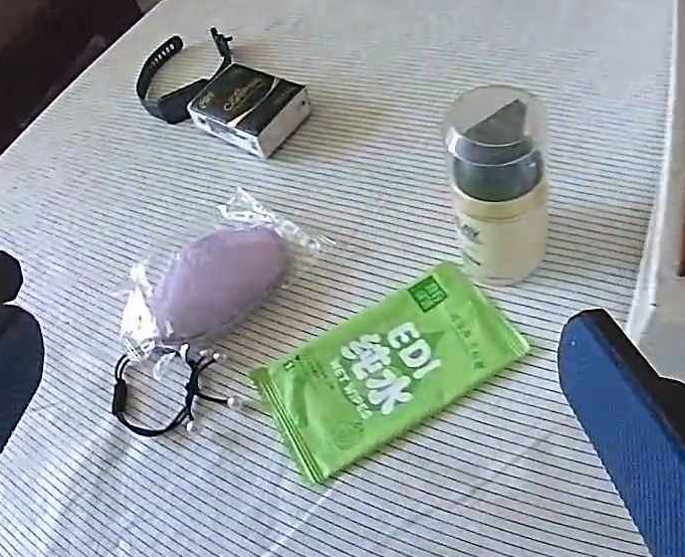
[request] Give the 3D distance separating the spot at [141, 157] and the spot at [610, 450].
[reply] 41.3 centimetres
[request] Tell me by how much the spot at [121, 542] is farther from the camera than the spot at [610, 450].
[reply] 18.3 centimetres
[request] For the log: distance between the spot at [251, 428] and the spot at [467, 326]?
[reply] 11.7 centimetres
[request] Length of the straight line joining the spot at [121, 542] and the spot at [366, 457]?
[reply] 12.9 centimetres
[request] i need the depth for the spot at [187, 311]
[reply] 33.0 centimetres
